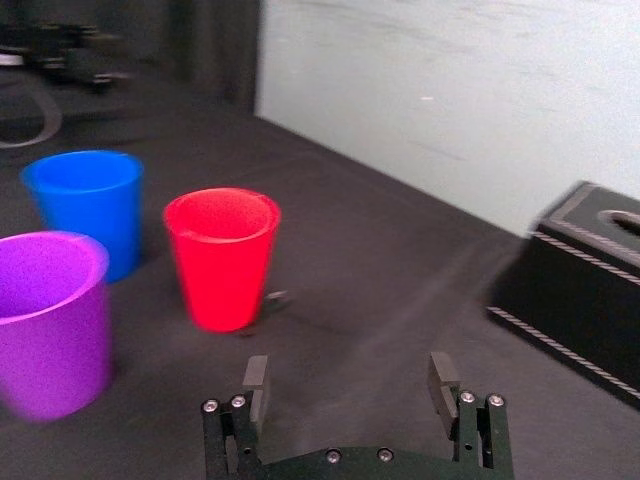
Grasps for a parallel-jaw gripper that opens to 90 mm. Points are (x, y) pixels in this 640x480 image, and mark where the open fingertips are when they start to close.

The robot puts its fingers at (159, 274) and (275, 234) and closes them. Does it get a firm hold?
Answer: Yes

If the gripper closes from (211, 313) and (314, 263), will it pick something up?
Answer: No

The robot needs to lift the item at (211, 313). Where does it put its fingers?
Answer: [[152, 251], [288, 252]]

